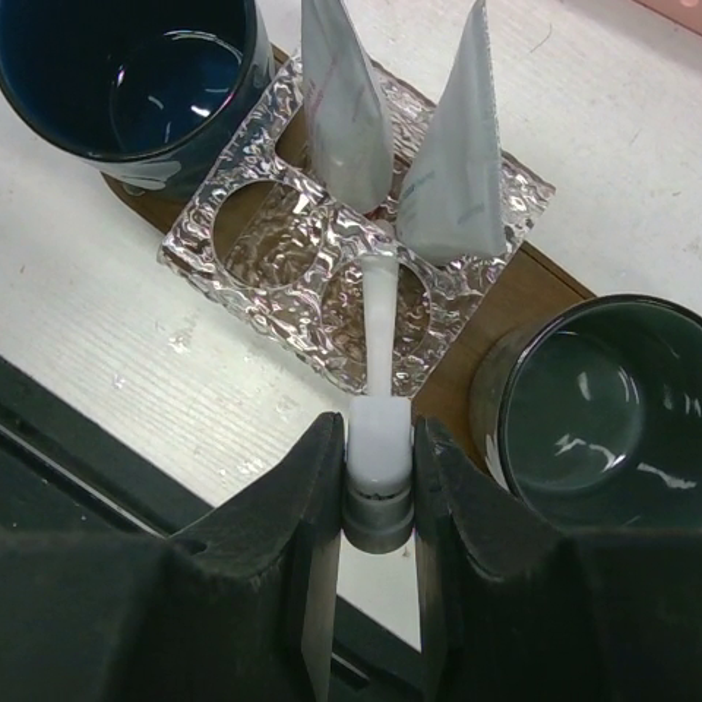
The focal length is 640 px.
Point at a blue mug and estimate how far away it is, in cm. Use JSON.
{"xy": [133, 79], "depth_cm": 28.3}
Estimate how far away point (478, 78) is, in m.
0.121
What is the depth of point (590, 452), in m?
0.296
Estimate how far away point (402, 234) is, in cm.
20.7
